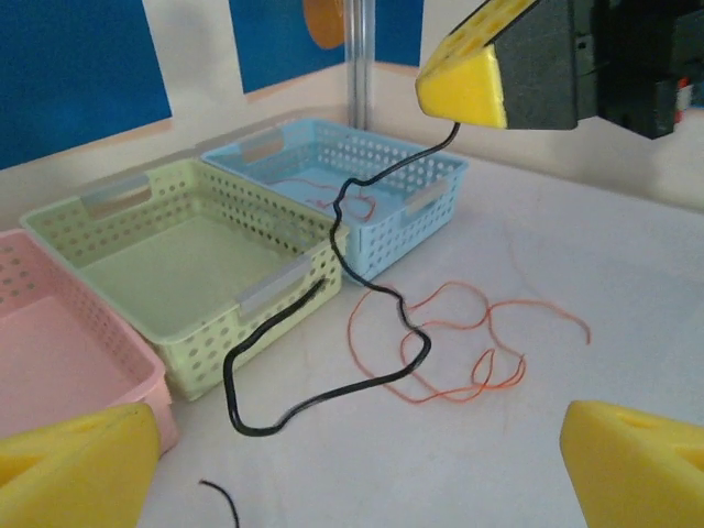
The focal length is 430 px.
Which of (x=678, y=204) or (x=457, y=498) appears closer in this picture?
(x=457, y=498)

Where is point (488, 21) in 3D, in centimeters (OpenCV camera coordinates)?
(5.9, -10.4, 18.5)

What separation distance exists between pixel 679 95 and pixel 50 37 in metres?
0.54

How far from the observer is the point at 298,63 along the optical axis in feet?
2.35

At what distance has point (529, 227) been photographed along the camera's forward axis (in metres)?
0.57

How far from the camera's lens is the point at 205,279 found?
48.4cm

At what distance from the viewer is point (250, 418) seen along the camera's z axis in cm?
34.6

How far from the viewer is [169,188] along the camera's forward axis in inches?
22.00

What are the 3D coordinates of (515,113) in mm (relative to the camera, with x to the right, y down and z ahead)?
(68, -63, 181)

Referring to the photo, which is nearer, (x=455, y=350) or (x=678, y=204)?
(x=455, y=350)

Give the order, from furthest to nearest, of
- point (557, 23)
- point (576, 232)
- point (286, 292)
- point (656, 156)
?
point (656, 156) → point (576, 232) → point (286, 292) → point (557, 23)

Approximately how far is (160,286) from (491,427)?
14.37 inches

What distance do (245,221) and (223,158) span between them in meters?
0.11

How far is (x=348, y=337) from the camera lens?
417 millimetres

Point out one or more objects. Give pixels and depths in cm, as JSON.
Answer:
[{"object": "blue basket", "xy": [395, 231], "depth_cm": 46.9}, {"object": "table", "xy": [572, 253], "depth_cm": 51.7}]

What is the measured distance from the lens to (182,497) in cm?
29.7

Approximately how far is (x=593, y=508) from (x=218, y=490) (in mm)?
280

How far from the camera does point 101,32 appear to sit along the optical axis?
0.47 meters
